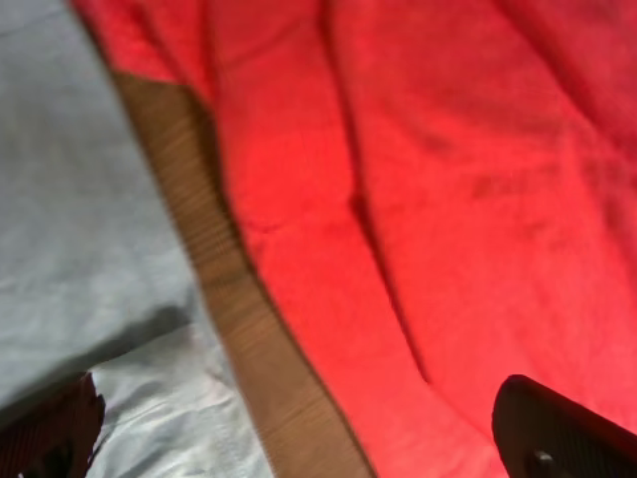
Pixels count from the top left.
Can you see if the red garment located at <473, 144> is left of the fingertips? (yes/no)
no

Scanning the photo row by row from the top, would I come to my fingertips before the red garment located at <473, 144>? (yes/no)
no

